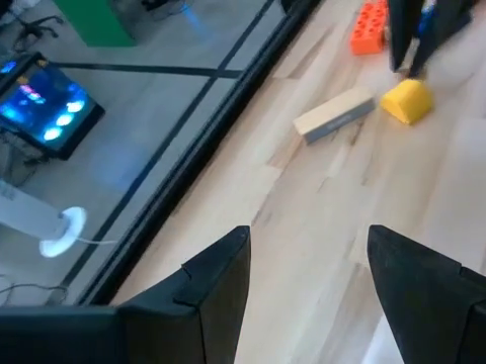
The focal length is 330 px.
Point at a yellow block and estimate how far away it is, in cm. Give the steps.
Location: (407, 101)
Opposite edges: (394, 115), (425, 85)
Span in pixels = sqrt((425 - 394)^2 + (115 - 85)^2) = 43 px
Actual span ≈ 3.4 cm
Distance from the camera = focal length * actual span / span in pixels = 330 * 3.4 / 43 = 26.1 cm
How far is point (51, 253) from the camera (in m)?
1.74
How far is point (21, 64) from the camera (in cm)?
201.1
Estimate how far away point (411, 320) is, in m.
0.08
